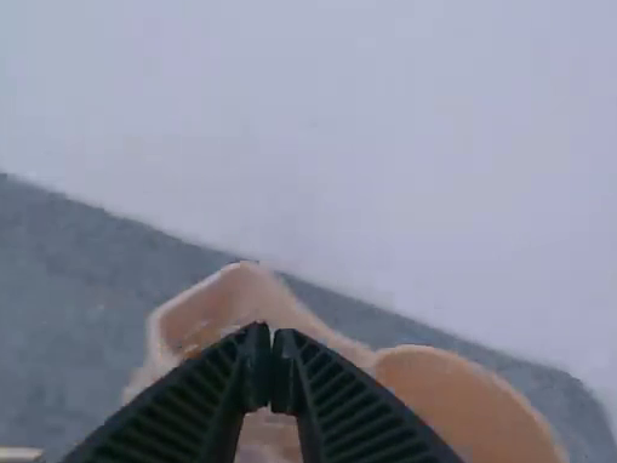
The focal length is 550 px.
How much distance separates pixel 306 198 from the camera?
46.0 centimetres

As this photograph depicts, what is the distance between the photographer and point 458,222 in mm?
477

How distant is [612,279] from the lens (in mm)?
512

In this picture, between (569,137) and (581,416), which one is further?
(581,416)

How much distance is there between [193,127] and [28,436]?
0.23m

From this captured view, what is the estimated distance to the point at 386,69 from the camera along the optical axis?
0.40 meters

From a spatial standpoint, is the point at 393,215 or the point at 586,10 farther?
the point at 393,215

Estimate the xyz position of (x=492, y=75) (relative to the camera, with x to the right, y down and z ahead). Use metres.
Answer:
(0.133, -0.112, 0.402)

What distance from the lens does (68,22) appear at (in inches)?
14.58

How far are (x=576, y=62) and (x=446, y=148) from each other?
0.346 ft

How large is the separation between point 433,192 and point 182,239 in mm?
214

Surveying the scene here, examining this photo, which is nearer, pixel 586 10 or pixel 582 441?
pixel 586 10

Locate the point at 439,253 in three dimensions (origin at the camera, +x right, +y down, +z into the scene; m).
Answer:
(0.117, 0.020, 0.497)

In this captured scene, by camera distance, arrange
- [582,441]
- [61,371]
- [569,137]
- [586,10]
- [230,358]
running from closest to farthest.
[230,358] < [61,371] < [586,10] < [569,137] < [582,441]

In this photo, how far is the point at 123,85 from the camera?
1.306 feet

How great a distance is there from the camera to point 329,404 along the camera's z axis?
0.10 meters

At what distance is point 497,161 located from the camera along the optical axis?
0.44m

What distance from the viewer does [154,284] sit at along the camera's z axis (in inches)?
16.34

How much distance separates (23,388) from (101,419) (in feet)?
0.16

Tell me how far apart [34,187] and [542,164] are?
1.322 ft

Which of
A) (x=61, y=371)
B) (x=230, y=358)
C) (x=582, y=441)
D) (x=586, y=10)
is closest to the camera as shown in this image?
(x=230, y=358)

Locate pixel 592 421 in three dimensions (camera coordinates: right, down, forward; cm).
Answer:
(27.9, 18.7, 55.5)

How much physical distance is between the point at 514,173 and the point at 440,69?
0.11 m
